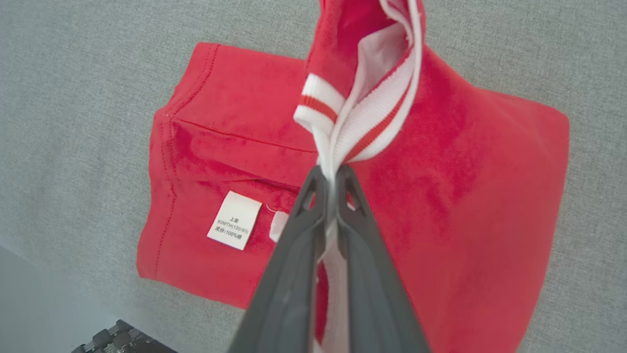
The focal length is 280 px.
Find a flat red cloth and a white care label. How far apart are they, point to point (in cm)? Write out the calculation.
Flat red cloth: at (479, 179), depth ~ 16.3 cm
White care label: at (234, 220), depth ~ 18.1 cm
Difference in the image plane ~ 15.1 cm
Depth difference = 18.1 - 16.3 = 1.8 cm
Straight-line distance = sqrt(difference in the image plane**2 + depth difference**2) = sqrt(15.1**2 + 1.8**2) = 15.2 cm
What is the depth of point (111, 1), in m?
0.232
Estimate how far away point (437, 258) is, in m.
0.164
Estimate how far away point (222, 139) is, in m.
0.182
